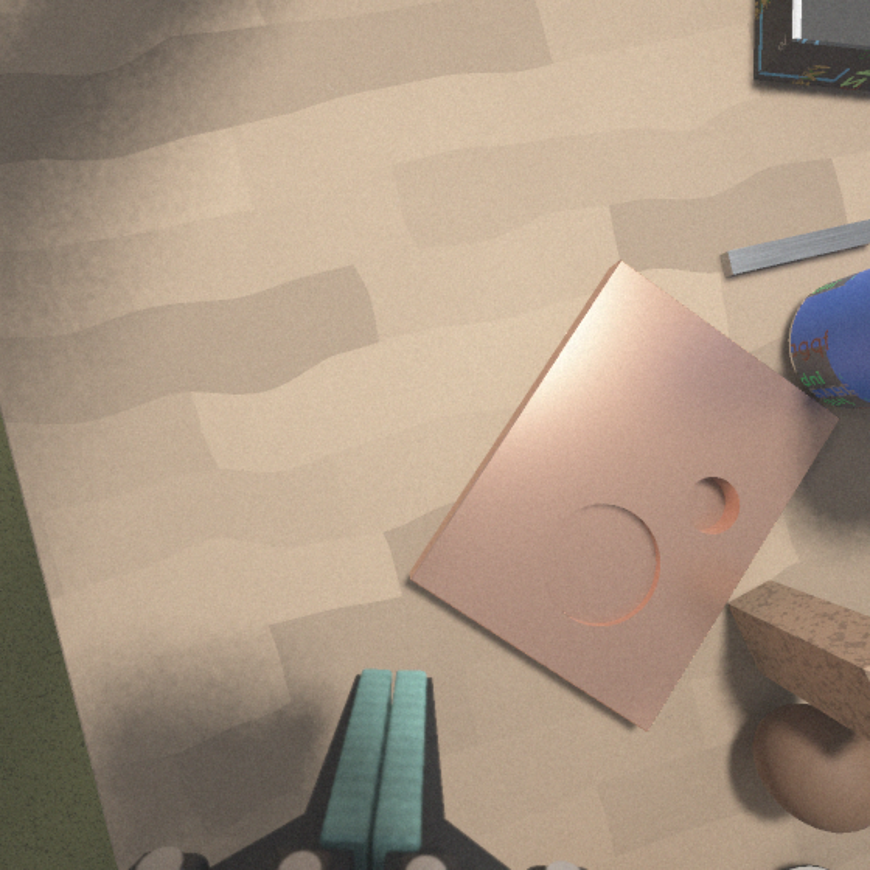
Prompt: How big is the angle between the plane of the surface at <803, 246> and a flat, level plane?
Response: 0°.

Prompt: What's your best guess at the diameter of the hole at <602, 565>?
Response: 4.6 cm.

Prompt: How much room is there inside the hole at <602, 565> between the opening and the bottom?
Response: 0.3 cm.

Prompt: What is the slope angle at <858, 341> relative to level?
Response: 90°.

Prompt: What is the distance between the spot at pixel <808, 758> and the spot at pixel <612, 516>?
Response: 10.4 cm.

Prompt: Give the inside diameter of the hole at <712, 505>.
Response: 2.2 cm.

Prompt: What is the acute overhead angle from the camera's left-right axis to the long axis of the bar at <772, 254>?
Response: 14°.

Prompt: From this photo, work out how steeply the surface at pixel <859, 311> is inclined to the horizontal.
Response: 90°.

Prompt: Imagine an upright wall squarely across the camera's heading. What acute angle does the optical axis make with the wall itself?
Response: 5°.

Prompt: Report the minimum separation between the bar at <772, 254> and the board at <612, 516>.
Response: 2.5 cm.

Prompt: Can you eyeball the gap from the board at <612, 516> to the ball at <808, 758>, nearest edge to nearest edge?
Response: 3.6 cm.

